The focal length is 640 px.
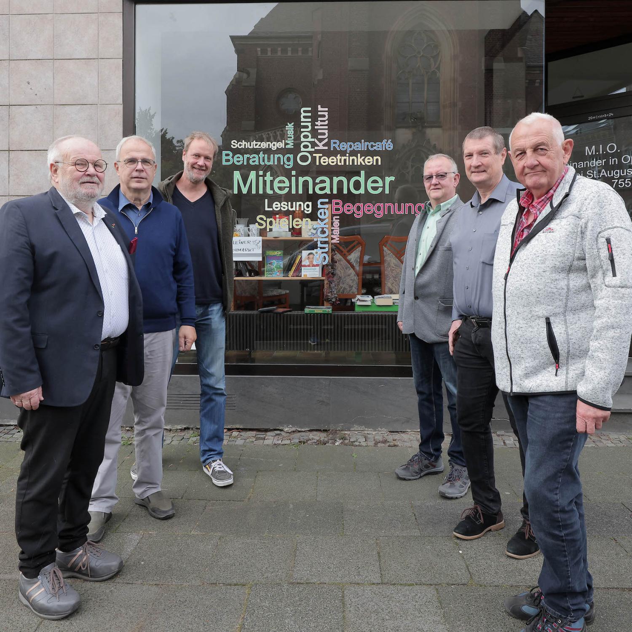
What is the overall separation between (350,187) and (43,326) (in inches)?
153

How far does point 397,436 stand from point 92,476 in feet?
9.91

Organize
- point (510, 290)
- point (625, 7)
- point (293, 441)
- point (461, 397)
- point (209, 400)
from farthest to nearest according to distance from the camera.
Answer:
point (625, 7)
point (293, 441)
point (209, 400)
point (461, 397)
point (510, 290)

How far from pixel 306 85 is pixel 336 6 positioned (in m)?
0.78

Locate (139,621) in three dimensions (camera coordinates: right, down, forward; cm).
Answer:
(-75, 131, 272)

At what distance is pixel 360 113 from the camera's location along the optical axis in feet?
19.8

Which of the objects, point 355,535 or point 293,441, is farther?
point 293,441

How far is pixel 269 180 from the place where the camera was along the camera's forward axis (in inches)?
241

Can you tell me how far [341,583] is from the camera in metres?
3.03

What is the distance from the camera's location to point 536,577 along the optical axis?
3.10m

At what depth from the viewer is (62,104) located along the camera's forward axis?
5.86 metres

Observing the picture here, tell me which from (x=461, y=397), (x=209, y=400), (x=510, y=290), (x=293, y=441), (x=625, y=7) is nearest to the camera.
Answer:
(x=510, y=290)

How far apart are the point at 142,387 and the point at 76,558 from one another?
1074mm

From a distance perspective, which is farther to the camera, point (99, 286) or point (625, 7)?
point (625, 7)

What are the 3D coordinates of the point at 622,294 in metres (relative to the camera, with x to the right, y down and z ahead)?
(1.10, -0.08, 2.29)

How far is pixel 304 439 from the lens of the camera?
5.47 m

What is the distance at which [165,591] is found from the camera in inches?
117

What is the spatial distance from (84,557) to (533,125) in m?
2.84

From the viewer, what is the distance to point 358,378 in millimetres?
5766

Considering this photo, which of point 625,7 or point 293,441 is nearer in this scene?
point 293,441

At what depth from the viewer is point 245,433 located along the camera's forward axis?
565 cm

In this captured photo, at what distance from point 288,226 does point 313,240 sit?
0.28m

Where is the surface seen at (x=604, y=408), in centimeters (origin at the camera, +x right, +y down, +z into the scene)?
(104, 33, 229)
